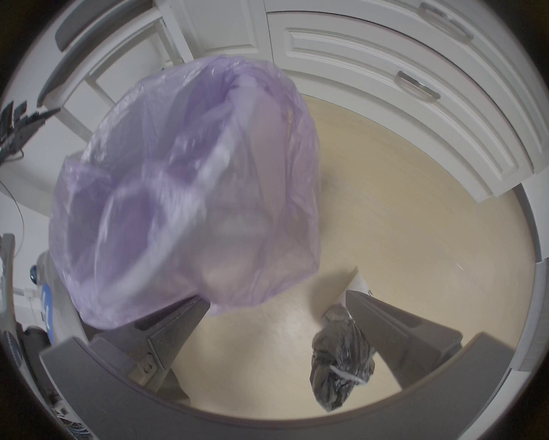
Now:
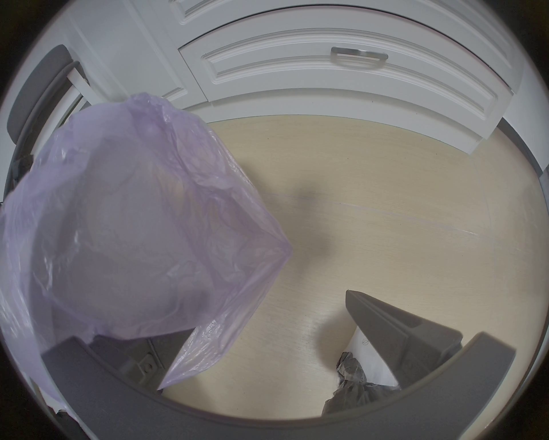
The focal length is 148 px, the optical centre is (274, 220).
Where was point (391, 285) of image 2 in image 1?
[379, 267]
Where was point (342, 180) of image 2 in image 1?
[368, 176]
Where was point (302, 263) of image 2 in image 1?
[319, 225]
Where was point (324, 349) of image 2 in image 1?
[315, 299]
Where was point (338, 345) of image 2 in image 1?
[328, 299]
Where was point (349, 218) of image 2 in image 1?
[364, 206]
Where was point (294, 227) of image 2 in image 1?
[321, 196]
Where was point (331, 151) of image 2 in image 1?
[367, 150]
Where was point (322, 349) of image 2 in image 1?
[314, 298]
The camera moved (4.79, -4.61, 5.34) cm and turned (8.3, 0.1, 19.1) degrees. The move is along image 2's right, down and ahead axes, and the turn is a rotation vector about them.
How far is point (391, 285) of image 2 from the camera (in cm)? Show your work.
Same point in image 1: (379, 267)
Lens distortion: too large to triangulate
Estimated depth ~ 17.9 cm
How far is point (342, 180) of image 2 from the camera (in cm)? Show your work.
Same point in image 1: (368, 176)
Lens distortion: too large to triangulate
Estimated depth ~ 25.7 cm
